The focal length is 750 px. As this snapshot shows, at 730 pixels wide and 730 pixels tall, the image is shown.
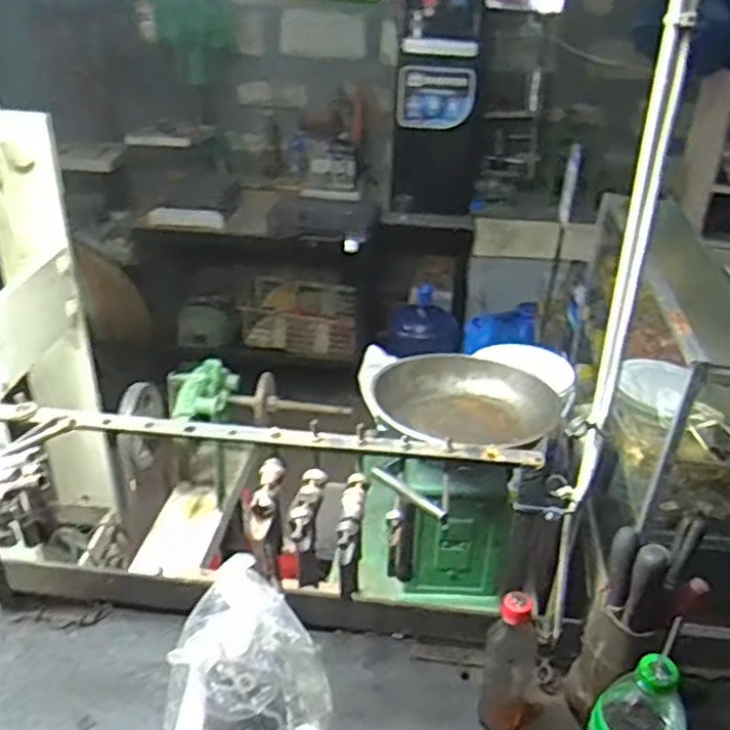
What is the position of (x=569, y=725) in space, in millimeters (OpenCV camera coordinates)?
(235, 414, 831)

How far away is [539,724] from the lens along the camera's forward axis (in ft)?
2.732

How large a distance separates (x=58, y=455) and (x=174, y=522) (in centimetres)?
32.9

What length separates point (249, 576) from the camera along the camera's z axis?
0.744 m

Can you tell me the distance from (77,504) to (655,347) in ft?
3.633

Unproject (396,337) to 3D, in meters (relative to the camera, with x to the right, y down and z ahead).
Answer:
(0.124, -0.099, 2.872)

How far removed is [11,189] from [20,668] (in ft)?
2.184

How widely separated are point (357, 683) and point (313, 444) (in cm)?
32.4

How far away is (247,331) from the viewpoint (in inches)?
116.34

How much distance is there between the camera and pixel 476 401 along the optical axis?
3.542 ft

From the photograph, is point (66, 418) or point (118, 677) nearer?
point (66, 418)

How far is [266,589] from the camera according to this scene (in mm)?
724

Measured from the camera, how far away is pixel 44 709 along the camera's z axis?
2.833 feet

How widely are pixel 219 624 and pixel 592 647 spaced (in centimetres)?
39.2

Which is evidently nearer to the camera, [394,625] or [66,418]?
[66,418]

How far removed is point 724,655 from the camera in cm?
90.8

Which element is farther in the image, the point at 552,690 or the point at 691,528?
the point at 552,690

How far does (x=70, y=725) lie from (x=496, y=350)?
2.891ft

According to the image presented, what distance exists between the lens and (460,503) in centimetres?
100.4

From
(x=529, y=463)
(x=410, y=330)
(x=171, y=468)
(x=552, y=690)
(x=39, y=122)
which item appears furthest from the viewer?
(x=410, y=330)

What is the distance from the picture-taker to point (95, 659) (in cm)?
93.0

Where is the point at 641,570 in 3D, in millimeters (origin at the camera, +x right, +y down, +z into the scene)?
(266, 198, 702)

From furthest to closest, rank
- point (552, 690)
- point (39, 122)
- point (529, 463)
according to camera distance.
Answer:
point (39, 122), point (552, 690), point (529, 463)
